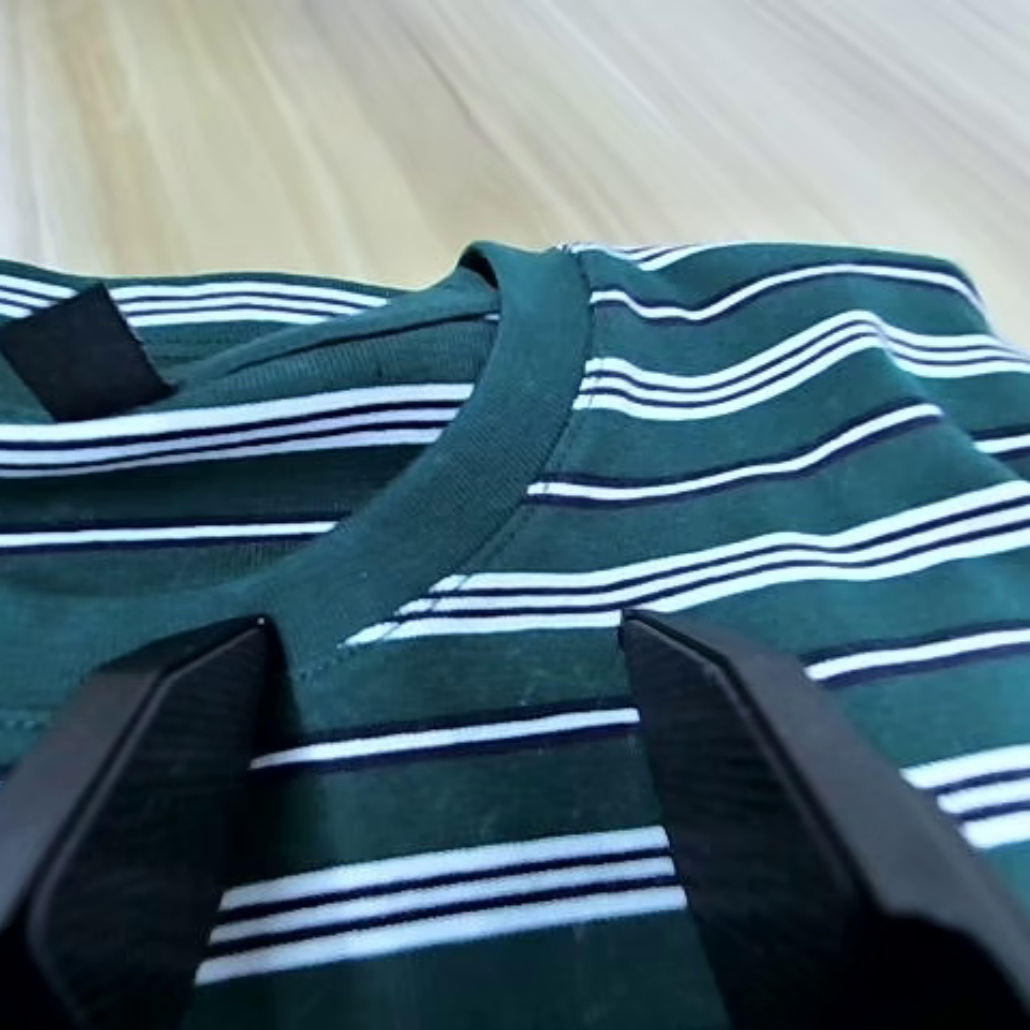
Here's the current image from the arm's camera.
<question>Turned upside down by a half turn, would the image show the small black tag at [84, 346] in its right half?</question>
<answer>Yes</answer>
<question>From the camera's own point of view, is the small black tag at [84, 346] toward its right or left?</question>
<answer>Left</answer>
